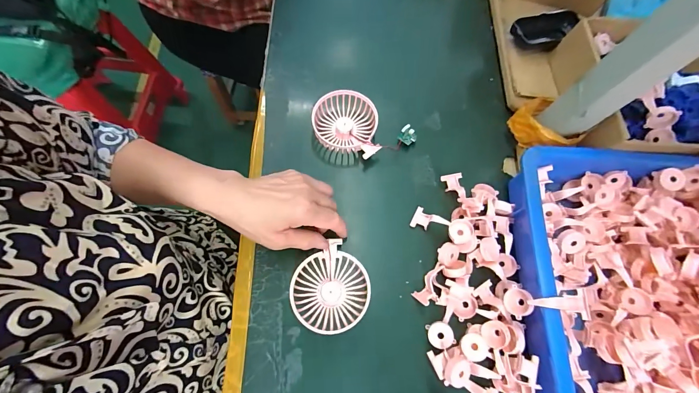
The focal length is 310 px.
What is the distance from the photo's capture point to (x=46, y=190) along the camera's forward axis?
0.208m

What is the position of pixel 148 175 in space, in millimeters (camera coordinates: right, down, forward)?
(-207, -22, 319)

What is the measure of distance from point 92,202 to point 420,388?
1.180ft

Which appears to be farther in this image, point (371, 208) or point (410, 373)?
point (371, 208)

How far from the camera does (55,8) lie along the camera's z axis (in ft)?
2.368

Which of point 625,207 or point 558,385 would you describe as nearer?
point 558,385

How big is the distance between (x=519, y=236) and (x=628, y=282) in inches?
4.65

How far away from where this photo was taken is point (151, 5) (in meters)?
0.703

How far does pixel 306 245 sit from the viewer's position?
0.350 metres

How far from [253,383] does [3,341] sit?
23.2 centimetres

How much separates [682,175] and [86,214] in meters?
0.614

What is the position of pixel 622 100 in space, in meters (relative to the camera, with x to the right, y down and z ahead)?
(0.298, -0.106, 0.338)

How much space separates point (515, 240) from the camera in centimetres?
39.0

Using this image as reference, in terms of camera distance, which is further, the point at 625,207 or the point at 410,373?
the point at 625,207

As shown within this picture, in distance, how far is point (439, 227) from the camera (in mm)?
400

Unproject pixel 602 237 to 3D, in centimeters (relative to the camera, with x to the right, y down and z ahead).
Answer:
(30.3, 4.9, 37.1)

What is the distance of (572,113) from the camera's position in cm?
37.4

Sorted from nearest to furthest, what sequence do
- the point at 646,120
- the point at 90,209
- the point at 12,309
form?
the point at 12,309 < the point at 90,209 < the point at 646,120

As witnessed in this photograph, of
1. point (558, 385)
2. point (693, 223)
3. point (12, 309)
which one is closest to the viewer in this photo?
point (12, 309)

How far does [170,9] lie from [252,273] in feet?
2.201

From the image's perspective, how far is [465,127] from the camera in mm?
461

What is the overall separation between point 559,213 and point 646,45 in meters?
0.191

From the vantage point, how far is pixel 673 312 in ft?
1.117
